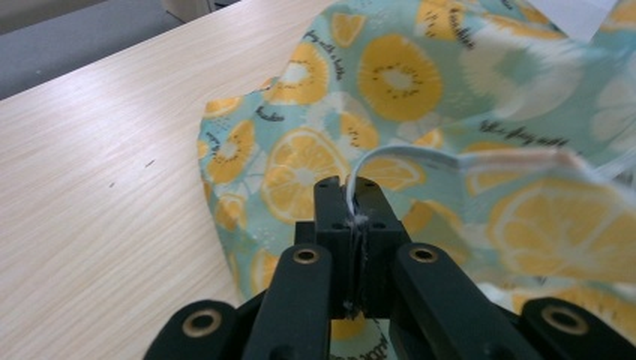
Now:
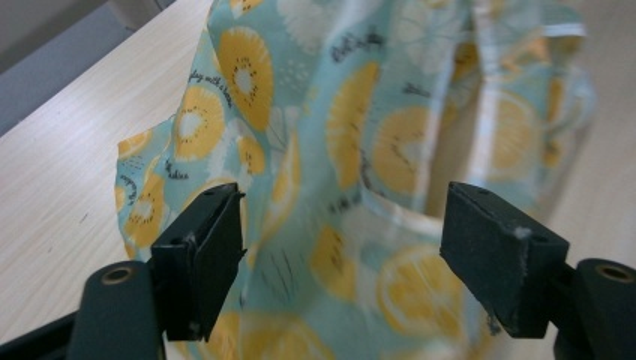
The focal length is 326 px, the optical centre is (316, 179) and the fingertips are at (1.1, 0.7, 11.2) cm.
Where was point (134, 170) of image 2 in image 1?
[220, 130]
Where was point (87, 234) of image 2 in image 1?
[154, 177]
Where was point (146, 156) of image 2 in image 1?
[234, 119]
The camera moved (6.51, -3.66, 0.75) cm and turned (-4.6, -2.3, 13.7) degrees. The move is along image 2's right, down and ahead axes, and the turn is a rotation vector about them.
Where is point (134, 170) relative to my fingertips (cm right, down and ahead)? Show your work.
Match in image 1: (220, 130)
Lens distortion: small
Corrected for the turn = (220, 130) rotated by (4.6, 2.3, -13.7) degrees = (221, 127)
Shift in x = 221 - 134 = 87 px
Pixels from centre = 221 - 316 = -95 px
Depth = (focal length * move right - pixels from centre * move ahead) / shift = (326 * 6.51 - (-95) * 0.75) / 87 = (2122.26 - (-71.25)) / 87 = 2193.51 / 87 = 25.2 cm
Right of the camera = (x - centre x) * depth / focal length = (134 - 316) * 25.2 / 326 = -14.1 cm
Down from the camera = (y - centre y) * depth / focal length = (170 - 179) * 25.2 / 326 = -0.7 cm
From the fingertips = (right, down, depth) - fingertips = (-14.1, -0.7, 25.2) - (1.1, 0.7, 11.2) = (-15.2, -1.4, 14.0) cm
Between the fingers? no
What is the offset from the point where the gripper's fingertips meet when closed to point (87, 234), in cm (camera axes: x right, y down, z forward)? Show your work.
Match in image 1: (154, 177)
Lens distortion: small
Corrected for the turn = (154, 177) rotated by (4.6, 2.3, -13.7) degrees = (171, 188)
Shift in x = 171 - 87 = 84 px
Pixels from centre = 171 - 316 = -145 px
Depth = (focal length * move right - pixels from centre * move ahead) / shift = (326 * 6.51 - (-145) * 0.75) / 84 = (2122.26 - (-108.75)) / 84 = 2231.01 / 84 = 26.6 cm
Right of the camera ~ -18.9 cm
Down from the camera ~ 4.6 cm
From the fingertips = (right, down, depth) - fingertips = (-18.9, 4.6, 26.6) - (1.1, 0.7, 11.2) = (-20.0, 3.9, 15.4) cm
Between the fingers? no
